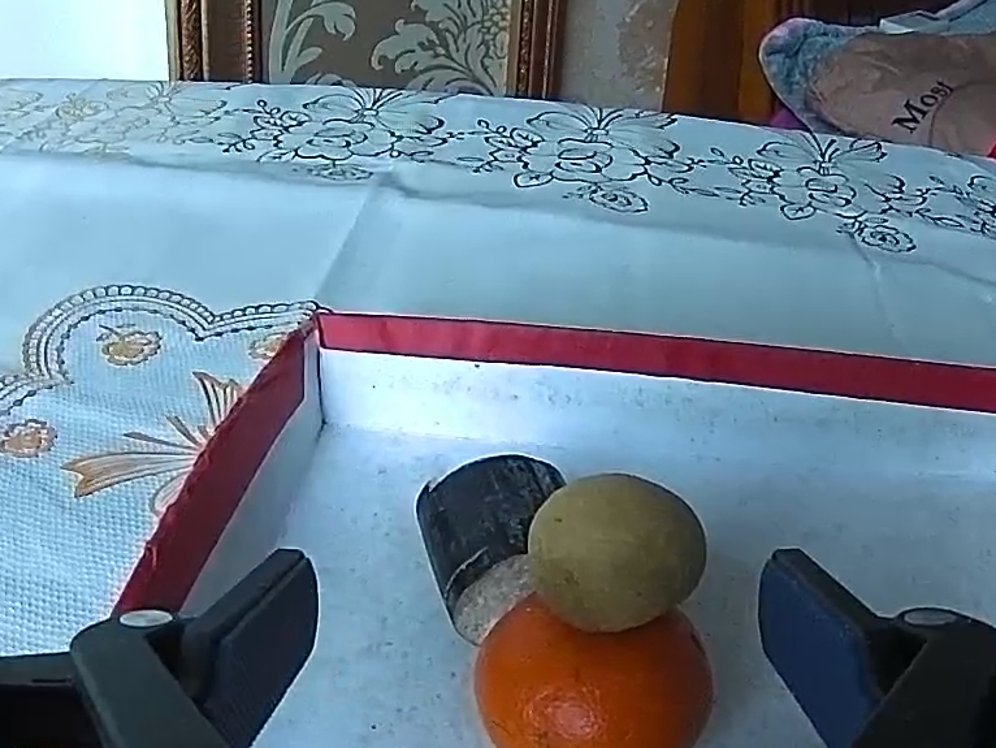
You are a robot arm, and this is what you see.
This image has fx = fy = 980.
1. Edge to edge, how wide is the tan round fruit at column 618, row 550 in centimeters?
3.0
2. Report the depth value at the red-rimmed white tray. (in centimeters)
26.2
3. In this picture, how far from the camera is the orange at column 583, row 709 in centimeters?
15.9
